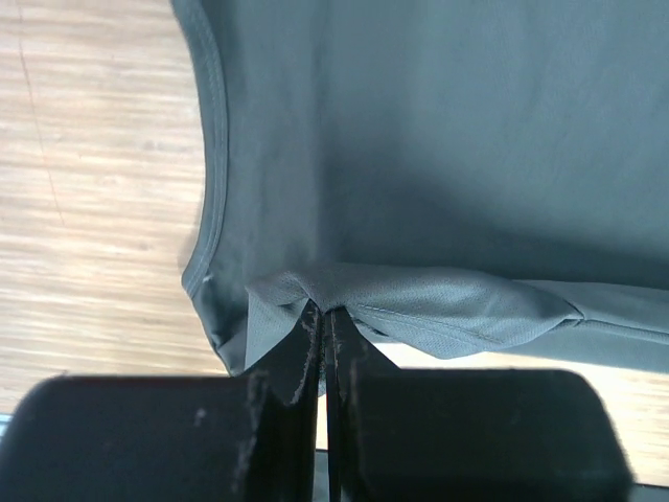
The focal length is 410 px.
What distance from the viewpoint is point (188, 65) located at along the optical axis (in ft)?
0.631

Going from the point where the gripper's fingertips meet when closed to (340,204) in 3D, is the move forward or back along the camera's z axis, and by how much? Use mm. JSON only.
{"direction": "forward", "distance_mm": 80}

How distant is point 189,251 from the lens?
0.848 feet

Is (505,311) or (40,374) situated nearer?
(505,311)

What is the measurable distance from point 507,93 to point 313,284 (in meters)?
0.126

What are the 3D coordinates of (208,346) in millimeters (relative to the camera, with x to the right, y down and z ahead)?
(-97, 71, 311)

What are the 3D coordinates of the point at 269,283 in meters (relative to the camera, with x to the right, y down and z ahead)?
(-0.028, 0.013, 0.174)

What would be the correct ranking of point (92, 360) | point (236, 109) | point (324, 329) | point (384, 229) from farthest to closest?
point (92, 360)
point (384, 229)
point (236, 109)
point (324, 329)

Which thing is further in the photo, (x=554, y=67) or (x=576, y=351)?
(x=576, y=351)

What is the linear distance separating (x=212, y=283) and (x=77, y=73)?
0.137 metres

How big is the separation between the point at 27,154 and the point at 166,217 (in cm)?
8.1

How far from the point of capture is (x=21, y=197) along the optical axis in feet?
0.800

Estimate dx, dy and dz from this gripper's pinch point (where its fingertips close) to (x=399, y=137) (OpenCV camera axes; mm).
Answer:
(35, -76, 55)

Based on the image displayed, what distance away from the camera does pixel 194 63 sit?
0.622 feet

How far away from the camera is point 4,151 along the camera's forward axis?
0.226 m

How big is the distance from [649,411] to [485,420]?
1.257ft

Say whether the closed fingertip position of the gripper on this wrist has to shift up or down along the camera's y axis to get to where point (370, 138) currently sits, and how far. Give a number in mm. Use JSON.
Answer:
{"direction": "up", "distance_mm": 76}

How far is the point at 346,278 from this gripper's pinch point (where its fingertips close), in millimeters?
31

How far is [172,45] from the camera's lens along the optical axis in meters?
0.188

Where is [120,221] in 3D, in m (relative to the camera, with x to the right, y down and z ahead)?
(-0.131, -0.020, 0.249)

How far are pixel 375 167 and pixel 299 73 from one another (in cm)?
5.9

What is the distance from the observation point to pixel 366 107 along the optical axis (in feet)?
0.647

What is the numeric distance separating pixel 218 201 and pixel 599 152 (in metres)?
0.201

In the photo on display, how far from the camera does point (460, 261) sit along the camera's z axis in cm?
24.5

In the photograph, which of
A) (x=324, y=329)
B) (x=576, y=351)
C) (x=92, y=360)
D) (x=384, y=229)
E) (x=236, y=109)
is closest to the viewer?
(x=324, y=329)

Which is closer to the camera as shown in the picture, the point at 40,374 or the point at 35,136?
the point at 35,136

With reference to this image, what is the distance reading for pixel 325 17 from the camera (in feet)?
0.577
